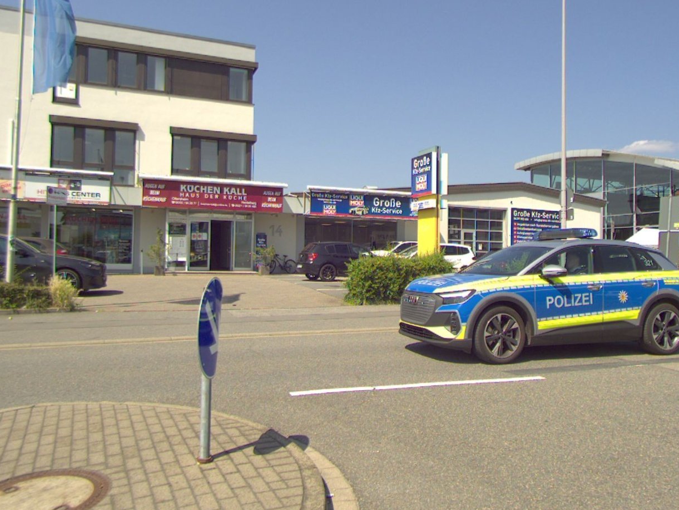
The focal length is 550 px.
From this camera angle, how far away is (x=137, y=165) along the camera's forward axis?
2471 cm

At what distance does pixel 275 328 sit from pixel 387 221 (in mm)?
24405

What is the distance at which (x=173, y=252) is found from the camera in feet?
78.0

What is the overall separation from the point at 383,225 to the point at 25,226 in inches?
777

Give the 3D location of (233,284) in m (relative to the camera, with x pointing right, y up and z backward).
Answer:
(-3.52, -0.92, -18.11)

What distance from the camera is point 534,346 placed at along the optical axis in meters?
7.98

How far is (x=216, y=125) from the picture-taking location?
26.0 m

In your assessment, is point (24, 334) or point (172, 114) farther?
point (172, 114)

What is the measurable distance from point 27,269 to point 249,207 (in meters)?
11.4

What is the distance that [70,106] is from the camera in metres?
23.7

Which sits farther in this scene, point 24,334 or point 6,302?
point 6,302

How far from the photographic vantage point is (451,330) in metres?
7.06

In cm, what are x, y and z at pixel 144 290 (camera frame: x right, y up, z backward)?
(-567, -99, -1590)

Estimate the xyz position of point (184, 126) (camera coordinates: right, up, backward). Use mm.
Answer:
(-7253, 5747, -25419)

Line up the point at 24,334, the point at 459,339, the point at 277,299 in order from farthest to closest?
the point at 277,299, the point at 24,334, the point at 459,339

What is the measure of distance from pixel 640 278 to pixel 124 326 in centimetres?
842

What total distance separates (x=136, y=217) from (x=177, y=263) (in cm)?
278

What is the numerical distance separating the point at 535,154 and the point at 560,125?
37.4m

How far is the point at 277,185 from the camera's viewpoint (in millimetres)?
24382

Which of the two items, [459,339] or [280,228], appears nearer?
[459,339]

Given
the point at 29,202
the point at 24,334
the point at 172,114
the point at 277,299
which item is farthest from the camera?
the point at 172,114

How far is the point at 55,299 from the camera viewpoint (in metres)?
10.9

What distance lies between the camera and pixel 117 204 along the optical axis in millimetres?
23107
